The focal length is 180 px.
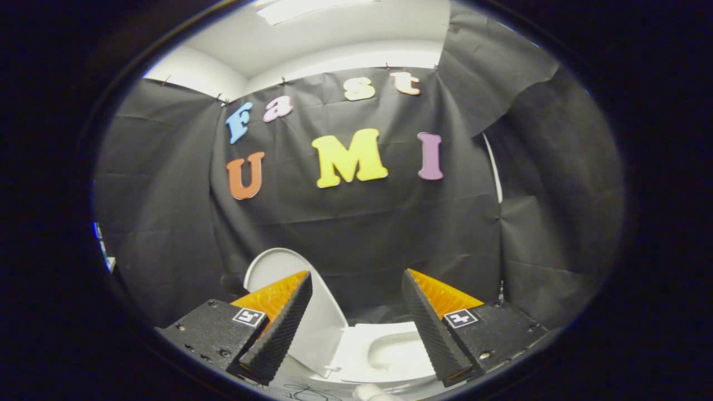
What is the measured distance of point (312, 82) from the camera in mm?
1005

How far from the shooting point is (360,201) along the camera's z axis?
3.271 ft

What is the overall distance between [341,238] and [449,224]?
63.6 centimetres

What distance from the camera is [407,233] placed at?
986 mm

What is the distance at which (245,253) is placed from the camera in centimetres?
105.4

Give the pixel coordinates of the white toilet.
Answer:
[390, 348]

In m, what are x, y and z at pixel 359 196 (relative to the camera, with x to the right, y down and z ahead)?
(-0.012, -0.044, 0.996)

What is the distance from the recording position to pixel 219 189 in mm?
1021

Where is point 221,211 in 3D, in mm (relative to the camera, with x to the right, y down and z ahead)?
(-1033, 69, 1026)

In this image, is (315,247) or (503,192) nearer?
(503,192)

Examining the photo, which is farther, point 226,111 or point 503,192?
point 226,111

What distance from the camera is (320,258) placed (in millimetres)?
1040

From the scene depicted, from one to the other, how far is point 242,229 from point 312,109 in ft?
3.483

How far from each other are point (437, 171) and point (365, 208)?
47.4 centimetres

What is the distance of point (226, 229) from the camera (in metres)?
1.041

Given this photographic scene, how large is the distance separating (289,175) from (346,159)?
1.224ft

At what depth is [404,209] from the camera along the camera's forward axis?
0.979 meters

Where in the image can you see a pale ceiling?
(335, 39)
